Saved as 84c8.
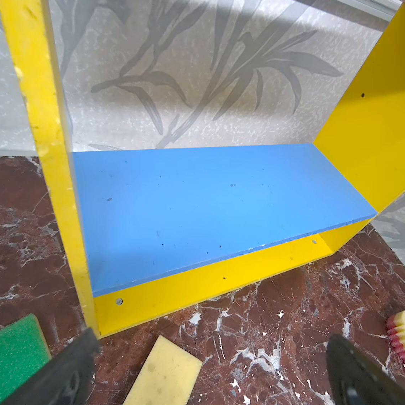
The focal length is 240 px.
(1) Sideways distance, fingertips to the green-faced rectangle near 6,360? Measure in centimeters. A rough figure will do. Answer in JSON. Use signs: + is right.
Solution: {"right_cm": -23}
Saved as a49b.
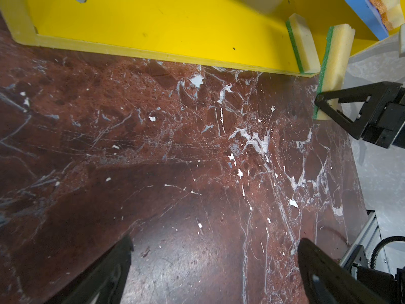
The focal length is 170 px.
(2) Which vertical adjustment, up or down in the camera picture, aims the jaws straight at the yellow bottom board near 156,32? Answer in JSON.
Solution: {"result": "up"}
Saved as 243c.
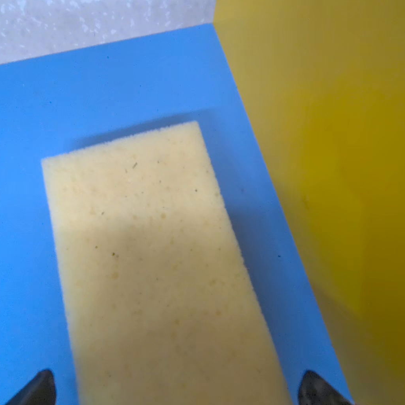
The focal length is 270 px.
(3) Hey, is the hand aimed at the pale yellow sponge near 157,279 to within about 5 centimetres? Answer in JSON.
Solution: {"result": true}
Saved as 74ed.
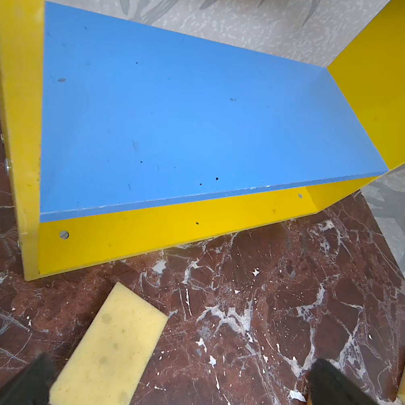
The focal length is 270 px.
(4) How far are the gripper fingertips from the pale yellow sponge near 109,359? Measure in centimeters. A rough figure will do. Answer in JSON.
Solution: {"result_cm": 20}
